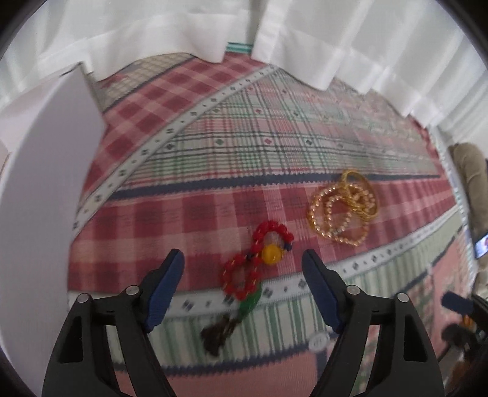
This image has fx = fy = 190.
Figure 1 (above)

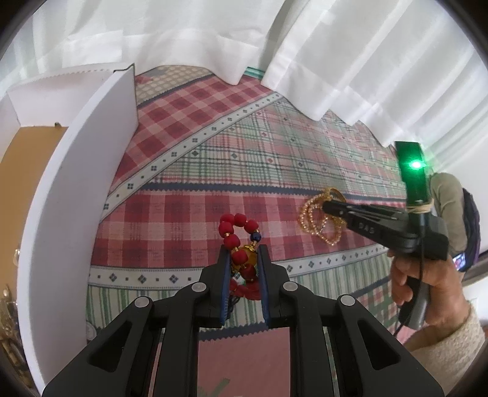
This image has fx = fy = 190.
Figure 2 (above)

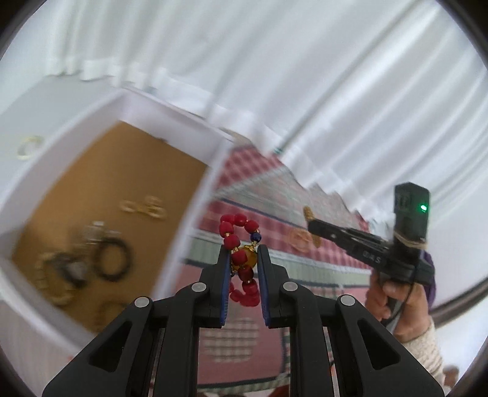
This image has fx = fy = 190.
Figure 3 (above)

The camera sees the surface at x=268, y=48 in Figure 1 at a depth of 25.1 cm.
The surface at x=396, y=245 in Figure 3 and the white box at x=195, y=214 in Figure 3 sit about 27.9 cm from each other.
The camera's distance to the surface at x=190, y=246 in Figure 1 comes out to 14.8 cm.
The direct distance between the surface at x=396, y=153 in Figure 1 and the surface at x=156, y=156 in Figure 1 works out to 38.4 cm.
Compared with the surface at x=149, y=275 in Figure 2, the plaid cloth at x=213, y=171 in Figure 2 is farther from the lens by 7.0 cm.
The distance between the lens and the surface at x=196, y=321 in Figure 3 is 6.0 cm.
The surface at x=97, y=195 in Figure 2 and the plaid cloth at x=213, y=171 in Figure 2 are 14.2 cm apart.
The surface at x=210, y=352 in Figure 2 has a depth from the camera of 14.6 cm.
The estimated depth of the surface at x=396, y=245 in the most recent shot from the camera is 16.8 cm.
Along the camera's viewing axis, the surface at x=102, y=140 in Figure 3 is 33.9 cm out.
